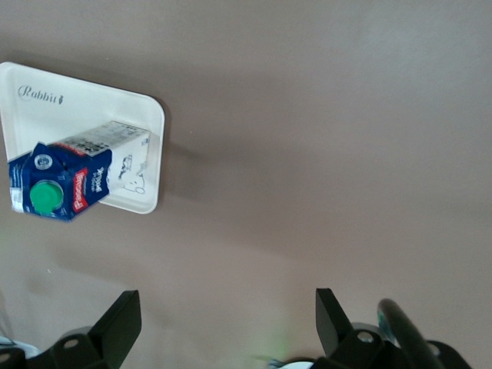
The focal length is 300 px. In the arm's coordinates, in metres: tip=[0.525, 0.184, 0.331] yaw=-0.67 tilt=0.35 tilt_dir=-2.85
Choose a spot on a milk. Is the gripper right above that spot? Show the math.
Milk: pixel (74, 181)
Going straight down, the gripper lands at: (281, 141)
Gap right in the picture ≈ -0.228 m
Gap up in the picture ≈ -0.010 m
Picture right, in the arm's axes = (cos(yaw), sin(yaw)) = (cos(-0.67), sin(-0.67)) = (0.784, -0.621)
Picture up, in the arm's axes = (-sin(yaw), cos(yaw)) = (0.621, 0.784)
Move = gap right · picture right + gap up · picture up = -0.228 · (0.784, -0.621) + (-0.010) · (0.621, 0.784) = (-0.185, 0.134) m
Goal = tip + move = (0.525, 0.184) + (-0.185, 0.134) = (0.340, 0.318) m
Distance to move = √((-0.185)² + 0.134²) = 0.228 m
Lined up (within 0.02 m)? 0.228 ≥ 0.02, so no
